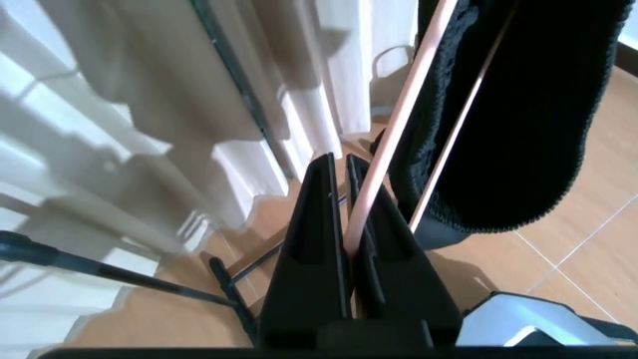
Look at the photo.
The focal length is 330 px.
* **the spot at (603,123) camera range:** 47.8 in.
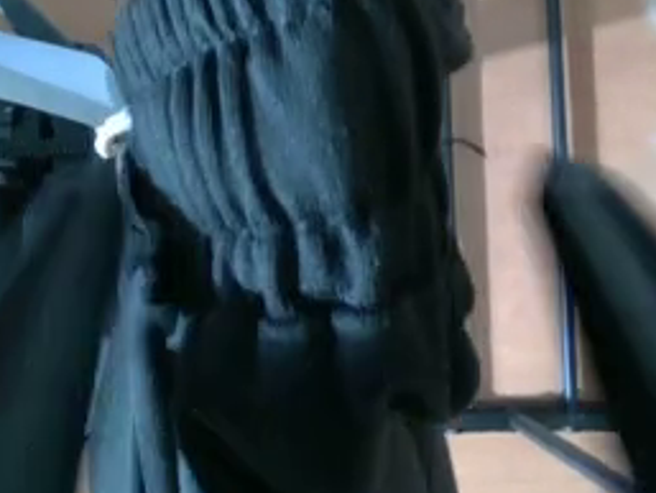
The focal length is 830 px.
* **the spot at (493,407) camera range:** 46.7 in.
